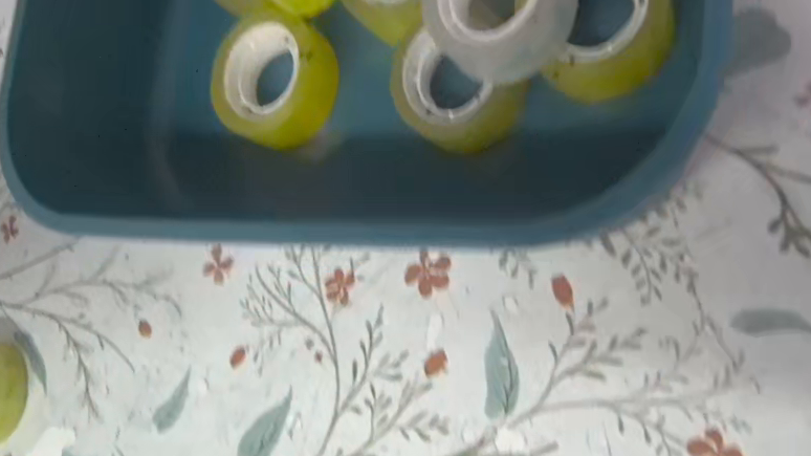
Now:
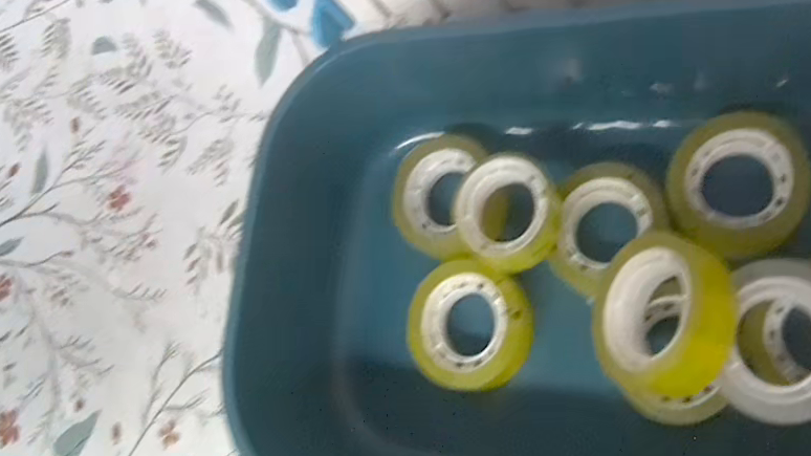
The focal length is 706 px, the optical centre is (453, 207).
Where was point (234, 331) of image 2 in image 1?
[12, 65]
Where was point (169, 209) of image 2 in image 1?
hidden
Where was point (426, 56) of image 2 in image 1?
out of view
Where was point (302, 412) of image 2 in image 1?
[104, 170]
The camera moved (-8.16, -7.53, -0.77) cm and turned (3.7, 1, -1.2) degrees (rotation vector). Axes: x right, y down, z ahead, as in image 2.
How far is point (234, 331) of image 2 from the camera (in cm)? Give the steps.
In image 1: (12, 65)
Lens distortion: small, but non-square pixels can throw off triangulation
Depth by eye ≈ 26.2 cm
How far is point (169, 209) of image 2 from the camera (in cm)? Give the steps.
In image 1: hidden, so can't triangulate
Depth by eye ≈ 38.1 cm
